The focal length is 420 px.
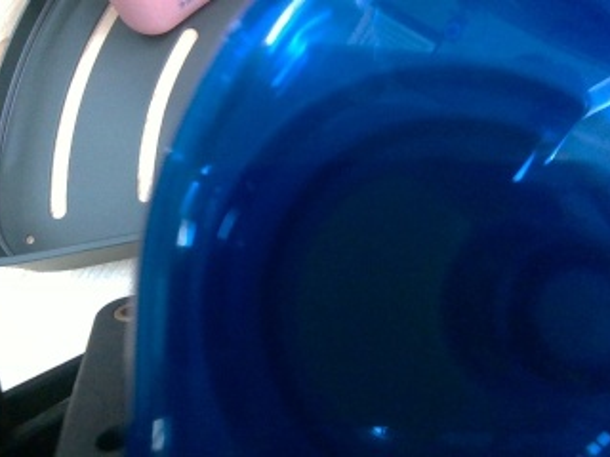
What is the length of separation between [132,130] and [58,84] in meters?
0.04

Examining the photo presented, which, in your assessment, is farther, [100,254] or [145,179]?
[145,179]

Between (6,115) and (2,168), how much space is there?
0.03 metres

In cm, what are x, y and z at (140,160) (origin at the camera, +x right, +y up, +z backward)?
(-7.6, 3.1, -18.6)

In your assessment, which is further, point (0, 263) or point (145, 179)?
point (145, 179)

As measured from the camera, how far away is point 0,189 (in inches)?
7.01

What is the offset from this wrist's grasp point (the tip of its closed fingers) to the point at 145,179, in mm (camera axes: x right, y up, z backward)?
(-76, 30, -71)

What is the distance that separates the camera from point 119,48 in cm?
19.3

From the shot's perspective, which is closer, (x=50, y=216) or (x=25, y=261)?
(x=25, y=261)

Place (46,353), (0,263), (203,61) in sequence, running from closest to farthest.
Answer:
(0,263) < (46,353) < (203,61)

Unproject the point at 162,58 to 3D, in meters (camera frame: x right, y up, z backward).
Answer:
(-0.068, 0.081, -0.193)

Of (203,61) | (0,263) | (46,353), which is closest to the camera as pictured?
(0,263)

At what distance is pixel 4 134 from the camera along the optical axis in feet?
0.59

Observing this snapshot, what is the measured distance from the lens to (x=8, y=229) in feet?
0.58

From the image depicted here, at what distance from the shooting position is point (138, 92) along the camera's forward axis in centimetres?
19.1

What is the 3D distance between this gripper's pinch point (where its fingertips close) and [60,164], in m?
0.14

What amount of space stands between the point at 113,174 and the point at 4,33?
8.3 centimetres

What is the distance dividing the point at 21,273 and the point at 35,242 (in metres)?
0.01

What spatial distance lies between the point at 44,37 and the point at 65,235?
0.10 meters

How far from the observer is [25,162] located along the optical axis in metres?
0.18

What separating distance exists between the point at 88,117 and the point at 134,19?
49 mm

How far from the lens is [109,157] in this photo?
18.6 centimetres

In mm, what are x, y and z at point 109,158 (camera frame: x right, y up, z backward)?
(-90, 32, -186)

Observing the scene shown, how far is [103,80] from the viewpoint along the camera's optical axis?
0.624 ft

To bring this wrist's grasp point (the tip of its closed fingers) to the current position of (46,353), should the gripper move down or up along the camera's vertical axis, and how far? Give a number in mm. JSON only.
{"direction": "down", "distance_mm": 47}

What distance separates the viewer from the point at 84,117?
18.7cm
